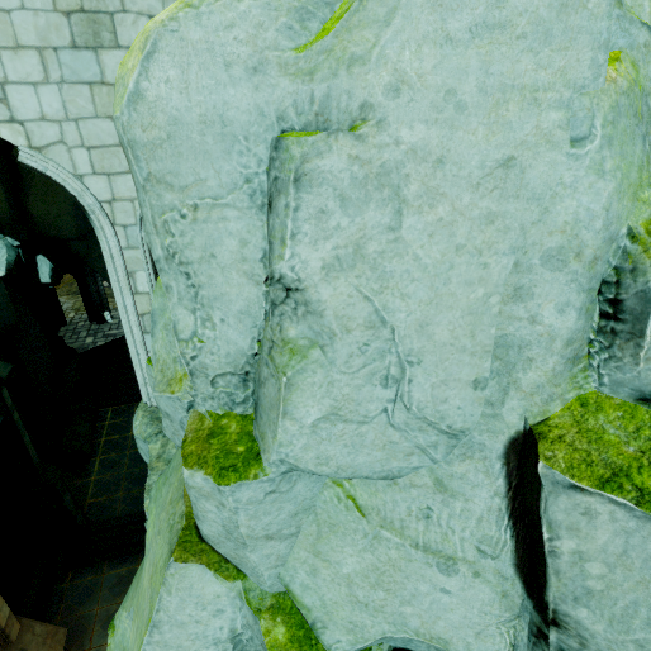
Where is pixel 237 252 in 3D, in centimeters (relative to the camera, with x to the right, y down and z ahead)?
(-58, -47, 262)

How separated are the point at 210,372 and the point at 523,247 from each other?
2.23m

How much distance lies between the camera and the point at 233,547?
3210 millimetres

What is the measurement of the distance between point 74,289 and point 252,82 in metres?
34.7

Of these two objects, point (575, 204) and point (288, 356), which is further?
point (288, 356)

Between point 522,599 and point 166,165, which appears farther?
point 522,599

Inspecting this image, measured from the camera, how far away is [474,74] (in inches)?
80.6

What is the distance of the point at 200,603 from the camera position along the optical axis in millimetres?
3378

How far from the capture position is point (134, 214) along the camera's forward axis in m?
6.75

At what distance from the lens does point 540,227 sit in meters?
2.23

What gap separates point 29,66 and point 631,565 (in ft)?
26.9

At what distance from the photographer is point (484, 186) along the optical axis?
2194 millimetres

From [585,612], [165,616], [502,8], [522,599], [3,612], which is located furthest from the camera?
[3,612]

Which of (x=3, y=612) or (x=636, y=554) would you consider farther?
(x=3, y=612)

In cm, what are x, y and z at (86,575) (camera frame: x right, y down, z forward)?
(-891, 930, 1472)

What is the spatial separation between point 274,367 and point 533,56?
220 cm

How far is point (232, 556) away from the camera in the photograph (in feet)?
11.1

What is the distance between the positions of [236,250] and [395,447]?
1.71 metres

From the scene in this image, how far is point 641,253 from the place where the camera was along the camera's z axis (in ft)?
7.25

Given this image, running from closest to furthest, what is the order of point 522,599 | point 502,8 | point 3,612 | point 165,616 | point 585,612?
point 502,8 → point 585,612 → point 522,599 → point 165,616 → point 3,612

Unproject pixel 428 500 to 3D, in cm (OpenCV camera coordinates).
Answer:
(73, 125, 291)

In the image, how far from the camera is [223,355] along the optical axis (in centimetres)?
293

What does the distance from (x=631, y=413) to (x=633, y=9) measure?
2230 mm
